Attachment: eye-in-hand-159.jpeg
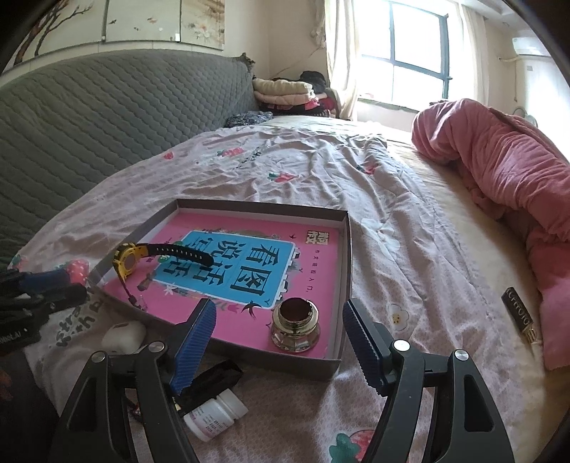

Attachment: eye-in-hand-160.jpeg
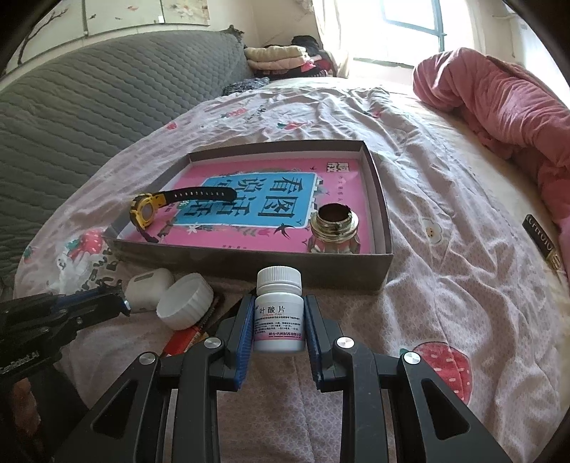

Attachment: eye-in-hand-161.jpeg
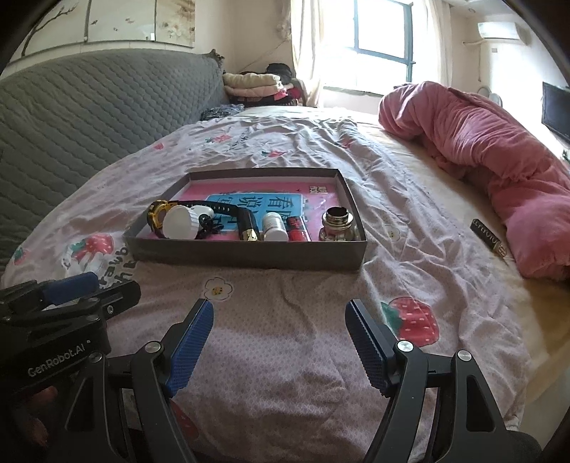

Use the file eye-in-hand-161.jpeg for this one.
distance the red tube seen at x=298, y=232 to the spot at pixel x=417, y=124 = 31 inches
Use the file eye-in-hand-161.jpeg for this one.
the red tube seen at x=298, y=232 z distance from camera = 10 inches
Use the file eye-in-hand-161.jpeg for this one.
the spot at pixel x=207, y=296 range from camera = 9 inches
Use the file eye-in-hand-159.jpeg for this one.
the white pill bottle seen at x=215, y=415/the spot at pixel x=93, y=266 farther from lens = the spot at pixel x=93, y=266
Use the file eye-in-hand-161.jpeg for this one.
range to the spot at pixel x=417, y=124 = 26 inches
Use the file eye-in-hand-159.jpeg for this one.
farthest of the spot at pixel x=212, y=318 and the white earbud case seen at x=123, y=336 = the white earbud case seen at x=123, y=336
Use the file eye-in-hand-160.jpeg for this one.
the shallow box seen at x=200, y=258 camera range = 7 inches
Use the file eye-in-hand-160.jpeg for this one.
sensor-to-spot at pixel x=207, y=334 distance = 6 inches
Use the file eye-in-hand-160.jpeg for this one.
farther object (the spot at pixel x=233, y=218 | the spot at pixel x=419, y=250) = the spot at pixel x=233, y=218
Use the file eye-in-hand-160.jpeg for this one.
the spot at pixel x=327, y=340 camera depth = 3 inches
